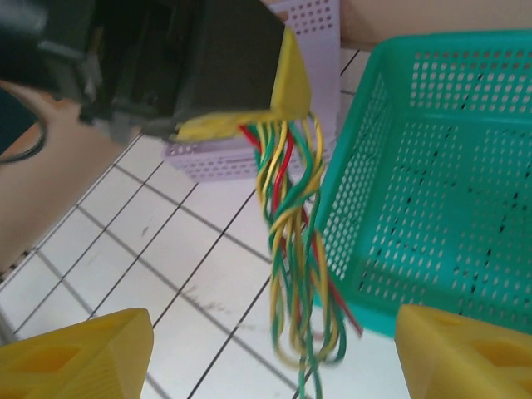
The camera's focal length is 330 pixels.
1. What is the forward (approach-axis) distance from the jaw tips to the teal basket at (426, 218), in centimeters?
Estimated 27.4cm.
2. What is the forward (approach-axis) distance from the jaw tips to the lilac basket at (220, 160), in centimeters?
Estimated 36.5cm.
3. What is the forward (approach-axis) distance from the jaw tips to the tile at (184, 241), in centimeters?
Estimated 34.1cm.
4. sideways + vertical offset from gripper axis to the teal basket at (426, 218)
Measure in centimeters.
Move 18.8cm to the right and 11.8cm down.
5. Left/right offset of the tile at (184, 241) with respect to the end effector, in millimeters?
Around 124mm to the left.
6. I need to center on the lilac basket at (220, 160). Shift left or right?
Left, I think.
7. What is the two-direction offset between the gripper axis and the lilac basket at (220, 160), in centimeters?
You'd move 6.6cm to the left and 7.7cm down.
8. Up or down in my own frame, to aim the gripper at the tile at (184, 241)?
Move down.
